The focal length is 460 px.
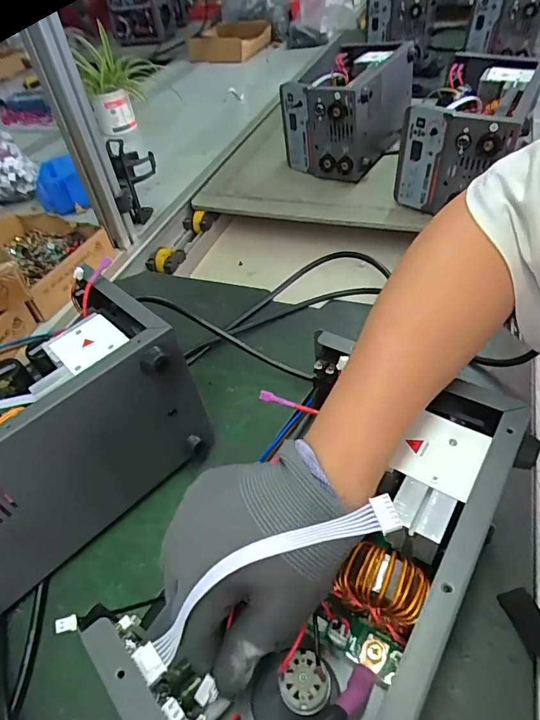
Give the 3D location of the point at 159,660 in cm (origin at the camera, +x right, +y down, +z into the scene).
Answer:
(-5.6, 15.2, 23.5)

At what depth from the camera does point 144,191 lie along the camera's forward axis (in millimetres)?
947

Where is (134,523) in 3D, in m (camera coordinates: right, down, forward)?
(-0.129, 0.156, 0.443)

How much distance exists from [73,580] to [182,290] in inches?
15.87

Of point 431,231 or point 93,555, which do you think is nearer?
point 431,231

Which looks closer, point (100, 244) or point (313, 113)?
point (100, 244)

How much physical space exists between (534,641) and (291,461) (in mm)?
245

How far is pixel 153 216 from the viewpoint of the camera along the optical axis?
853 mm

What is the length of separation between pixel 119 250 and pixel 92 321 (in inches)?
16.24

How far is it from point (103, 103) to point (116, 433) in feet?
3.322

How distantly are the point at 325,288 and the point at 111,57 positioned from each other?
2.889ft

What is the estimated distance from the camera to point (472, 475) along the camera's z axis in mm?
284

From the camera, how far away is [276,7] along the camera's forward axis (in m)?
1.690

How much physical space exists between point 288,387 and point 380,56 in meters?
0.764

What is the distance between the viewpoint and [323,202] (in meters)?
0.847

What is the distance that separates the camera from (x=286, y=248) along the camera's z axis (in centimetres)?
88.6

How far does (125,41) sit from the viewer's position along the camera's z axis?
5.959ft

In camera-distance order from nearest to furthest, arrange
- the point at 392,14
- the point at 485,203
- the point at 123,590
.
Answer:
the point at 485,203 → the point at 123,590 → the point at 392,14

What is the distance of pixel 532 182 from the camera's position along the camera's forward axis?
269 millimetres

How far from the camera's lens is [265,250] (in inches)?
35.41

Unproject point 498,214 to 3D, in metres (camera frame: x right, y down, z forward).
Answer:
(0.138, -0.088, 0.281)

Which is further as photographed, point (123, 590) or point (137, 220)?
point (137, 220)

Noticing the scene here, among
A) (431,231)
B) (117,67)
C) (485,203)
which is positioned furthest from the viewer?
(117,67)
